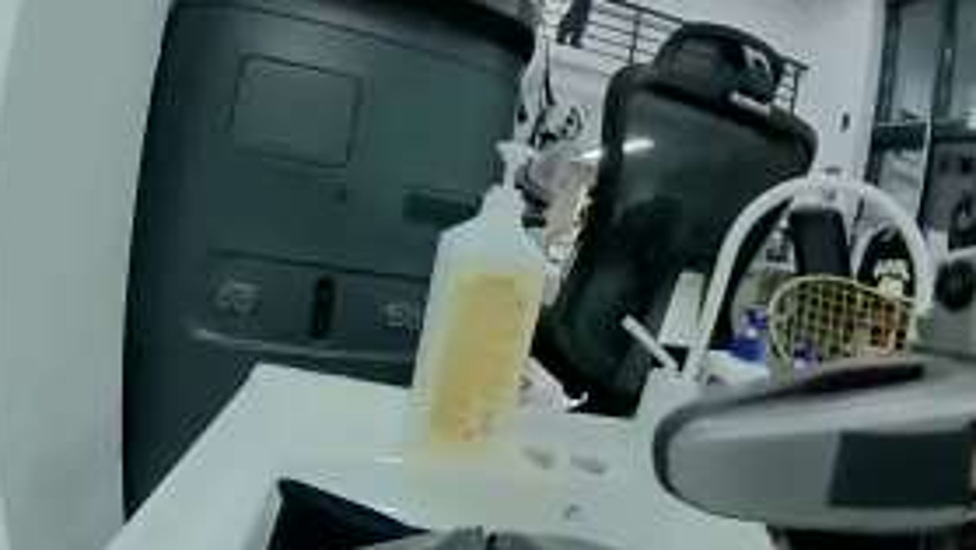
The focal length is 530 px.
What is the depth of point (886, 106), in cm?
536.1
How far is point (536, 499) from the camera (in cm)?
50.6
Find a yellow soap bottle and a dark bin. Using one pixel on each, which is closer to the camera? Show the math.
Yellow soap bottle: pixel (481, 345), depth ~ 47.2 cm
Dark bin: pixel (309, 187), depth ~ 66.7 cm
Compare the depths: 47.2 < 66.7
Answer: yellow soap bottle
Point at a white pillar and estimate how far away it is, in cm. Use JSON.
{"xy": [33, 75], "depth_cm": 34.0}
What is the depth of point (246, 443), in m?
0.43
